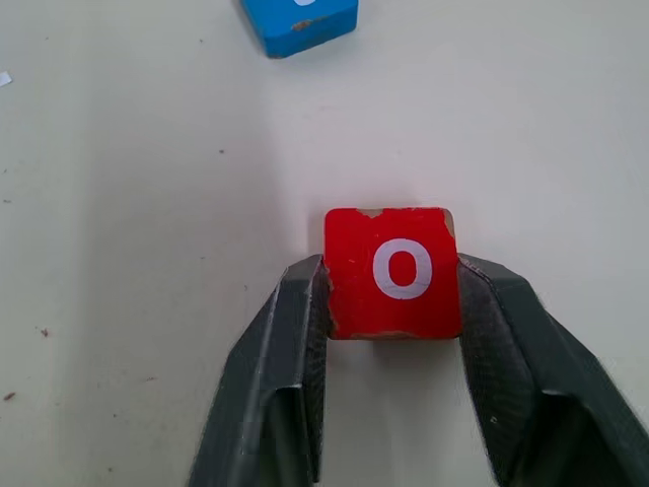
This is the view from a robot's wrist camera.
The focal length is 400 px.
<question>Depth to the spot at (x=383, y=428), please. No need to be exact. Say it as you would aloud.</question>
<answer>Nine centimetres</answer>
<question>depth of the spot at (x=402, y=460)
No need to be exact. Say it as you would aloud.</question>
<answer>Nine centimetres</answer>
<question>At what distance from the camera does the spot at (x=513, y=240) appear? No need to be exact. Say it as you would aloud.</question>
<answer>Eleven centimetres</answer>
